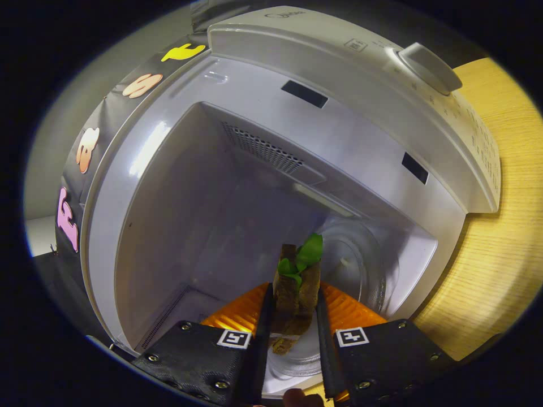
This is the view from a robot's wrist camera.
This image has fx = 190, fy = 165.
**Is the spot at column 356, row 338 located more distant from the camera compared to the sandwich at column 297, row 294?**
no

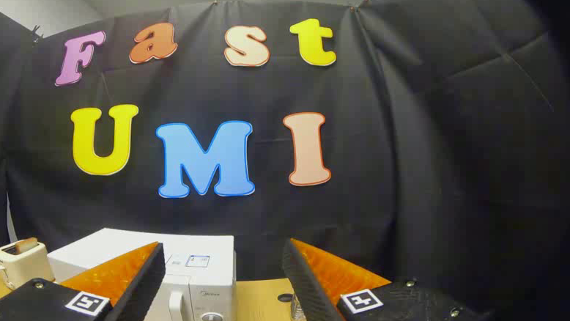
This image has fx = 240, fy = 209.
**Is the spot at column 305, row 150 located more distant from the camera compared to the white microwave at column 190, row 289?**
yes

